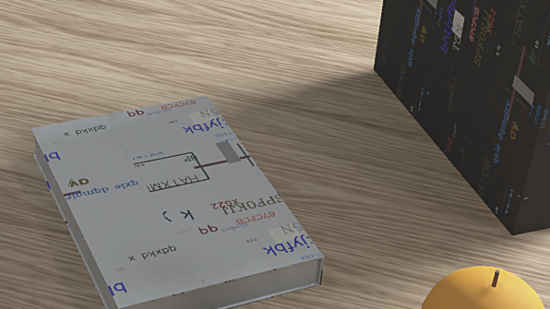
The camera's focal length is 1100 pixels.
camera to the book @ <172, 214> distance pls
(in meters)
I'd say 0.679 metres.

camera to point <4, 176> distance pls
(in meters)
I'd say 0.735 metres.

camera to point <164, 207> distance pls
(in meters)
I'd say 0.684 metres.

camera to point <280, 124> distance pls
(in meters)
I'd say 0.808 metres.

camera to point <176, 36> distance pls
(in meters)
I'd say 0.903 metres.

camera to point <483, 272> distance pls
(in meters)
I'd say 0.593 metres.

Say whether point <391, 289> is located less than 0.49 metres from the camera that shot this.
no

Determine the distance from the book @ <172, 214> to point <280, 124>. (in meters)
I get 0.157 metres.

